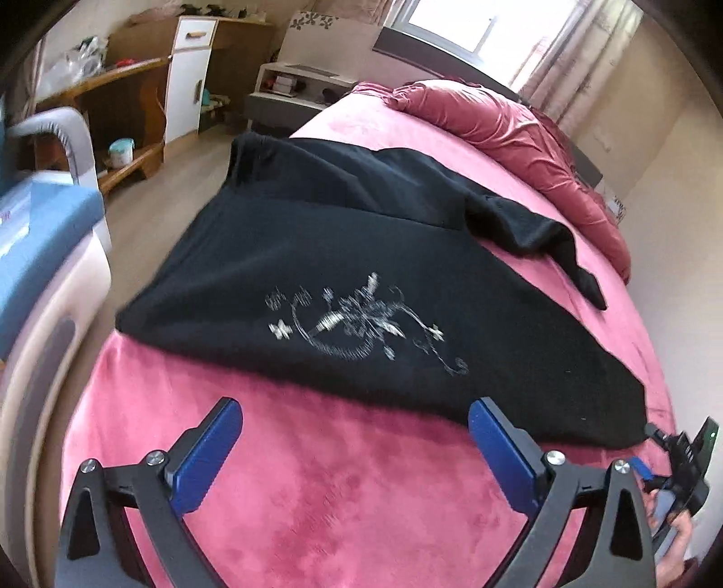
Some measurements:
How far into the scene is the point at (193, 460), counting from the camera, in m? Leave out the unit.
0.066
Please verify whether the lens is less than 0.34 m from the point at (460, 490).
Yes
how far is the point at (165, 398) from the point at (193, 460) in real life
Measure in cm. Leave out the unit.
9.9
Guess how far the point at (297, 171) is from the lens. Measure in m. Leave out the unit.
0.276
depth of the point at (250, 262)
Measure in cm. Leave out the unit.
20.0
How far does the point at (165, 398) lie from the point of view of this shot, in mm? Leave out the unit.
138
